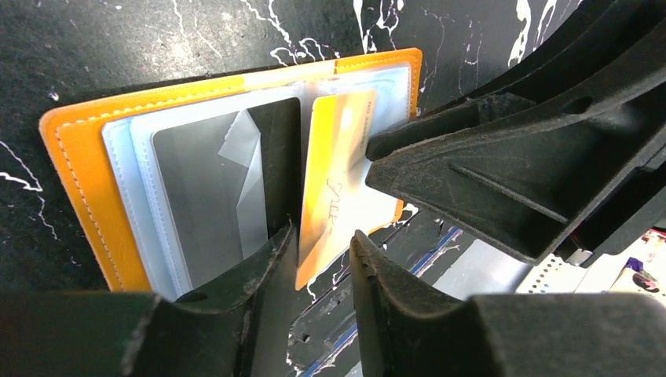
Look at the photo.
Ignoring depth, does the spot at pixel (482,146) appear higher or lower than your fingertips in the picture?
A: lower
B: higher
B: higher
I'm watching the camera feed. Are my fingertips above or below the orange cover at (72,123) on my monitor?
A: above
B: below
B: below
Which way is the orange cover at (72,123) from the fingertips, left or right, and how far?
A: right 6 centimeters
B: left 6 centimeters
B: left 6 centimeters
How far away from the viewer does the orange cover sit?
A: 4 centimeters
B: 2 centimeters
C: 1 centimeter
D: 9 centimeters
D: 9 centimeters
